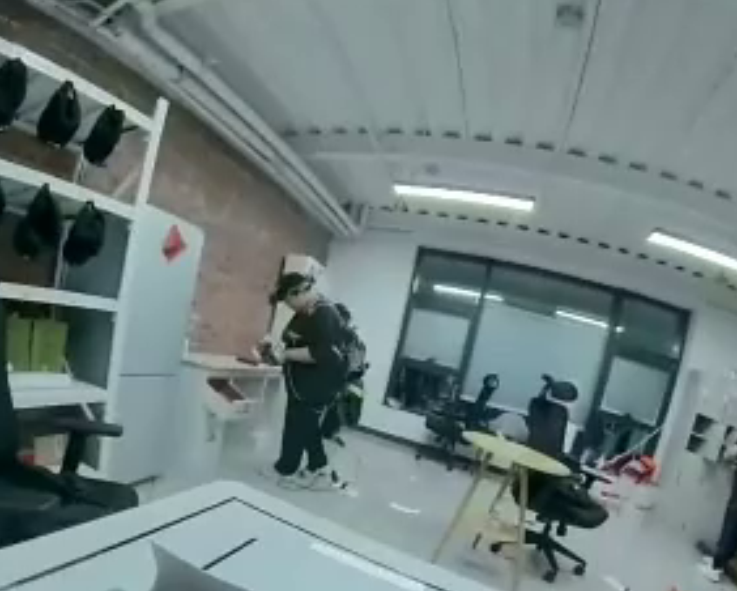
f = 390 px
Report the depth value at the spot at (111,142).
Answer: About 1.40 m from the camera.
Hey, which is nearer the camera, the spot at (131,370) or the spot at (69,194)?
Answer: That's the spot at (69,194).
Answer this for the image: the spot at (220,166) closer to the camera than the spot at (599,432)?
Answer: Yes.
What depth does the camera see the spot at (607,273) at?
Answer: The depth is 4.68 m.
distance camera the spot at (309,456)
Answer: Maybe 2.71 m.
